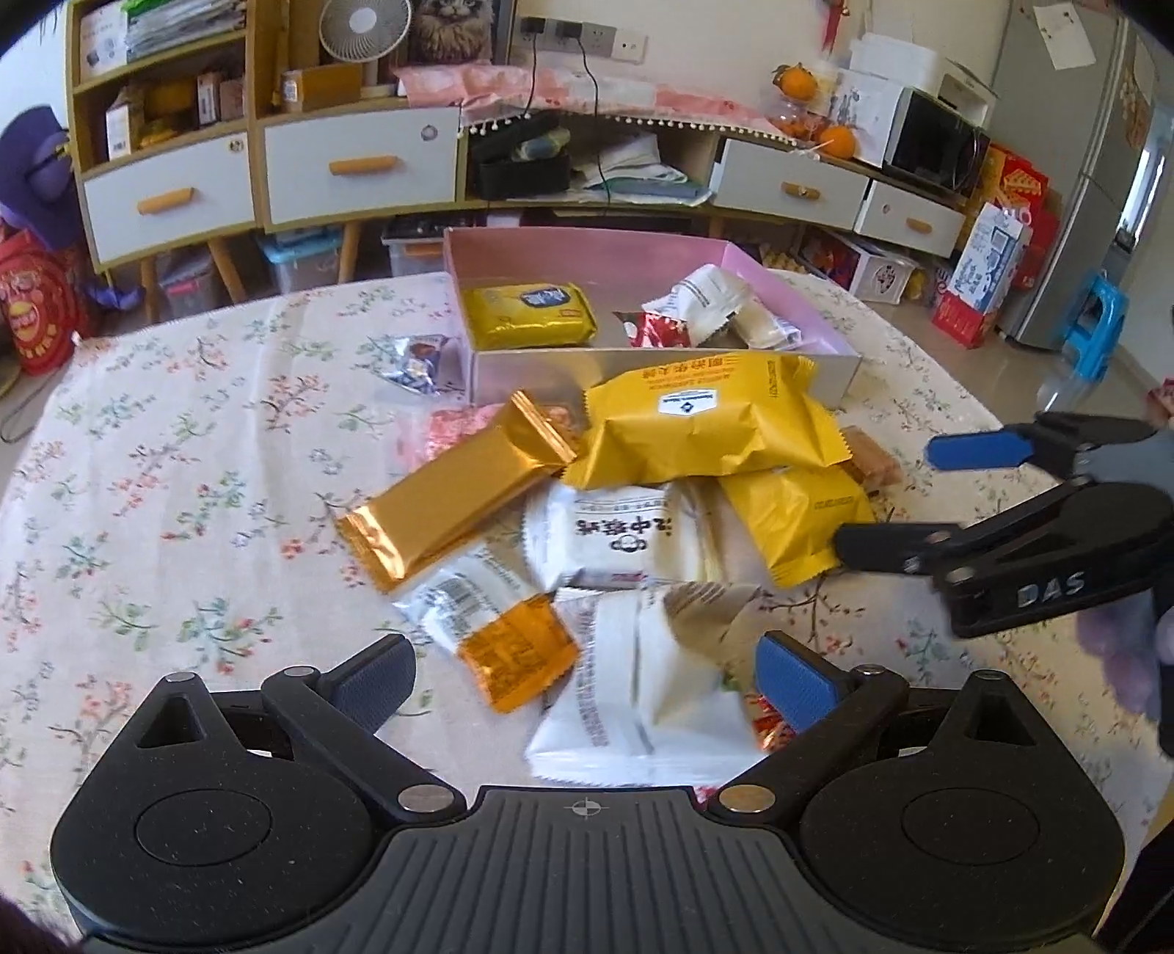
Query: Does the small orange packet near x=518, y=657 lie farther from the camera than the shallow pink box near x=742, y=260, or closer to it?
Result: closer
Query: Given a 2 cm finger opening, is the gold bar too wide?
Result: yes
Query: Direction check: does moving the small orange packet near x=518, y=657 to the shallow pink box near x=742, y=260 mean going left or right in the image?
Result: right
Query: Horizontally in the image, is the yellow packet near x=533, y=315 on the left or the right of the shallow pink box near x=742, y=260?
Result: left
Query: in the frame, does the shallow pink box near x=742, y=260 sit left or right of the silver packet near x=415, y=362?
Result: right
Query: Compared with the silver packet near x=415, y=362, which side is the white packet near x=617, y=536 on in the image, left or right?
Result: right
Query: When the white packet near x=617, y=536 is moved to the shallow pink box near x=742, y=260, is the motion up or down in the image?
Result: up
Query: Is the shallow pink box near x=742, y=260 to the left or right of the gold bar in the image?
Result: right
